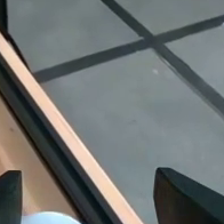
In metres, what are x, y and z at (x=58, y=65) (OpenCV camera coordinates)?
(-0.242, -0.207, 1.662)

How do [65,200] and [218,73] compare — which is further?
[218,73]

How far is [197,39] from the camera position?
6.472 feet

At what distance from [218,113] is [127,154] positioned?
477 millimetres

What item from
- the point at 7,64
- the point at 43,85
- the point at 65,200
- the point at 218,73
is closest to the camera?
the point at 65,200

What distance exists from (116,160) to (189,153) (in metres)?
0.287

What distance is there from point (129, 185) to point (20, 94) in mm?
1016

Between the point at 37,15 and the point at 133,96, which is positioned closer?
the point at 133,96

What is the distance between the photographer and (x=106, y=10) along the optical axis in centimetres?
203.0

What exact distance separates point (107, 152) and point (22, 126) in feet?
3.482

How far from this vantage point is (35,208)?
27.9cm

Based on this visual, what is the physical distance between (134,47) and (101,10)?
0.334m

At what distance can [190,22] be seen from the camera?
2071mm

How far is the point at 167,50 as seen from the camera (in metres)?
1.864

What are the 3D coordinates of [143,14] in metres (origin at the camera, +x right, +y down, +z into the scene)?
(0.159, -0.522, 2.054)

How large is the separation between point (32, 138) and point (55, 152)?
0.029 meters

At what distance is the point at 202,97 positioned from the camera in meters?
1.678

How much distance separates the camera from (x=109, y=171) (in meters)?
1.321

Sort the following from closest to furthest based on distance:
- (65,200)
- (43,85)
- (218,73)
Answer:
(65,200) < (43,85) < (218,73)

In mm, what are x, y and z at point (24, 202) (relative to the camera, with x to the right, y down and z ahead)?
(-68, 71, 281)

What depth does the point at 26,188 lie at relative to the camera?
290 mm

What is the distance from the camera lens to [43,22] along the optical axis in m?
1.870

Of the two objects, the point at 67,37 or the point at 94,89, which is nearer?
the point at 94,89
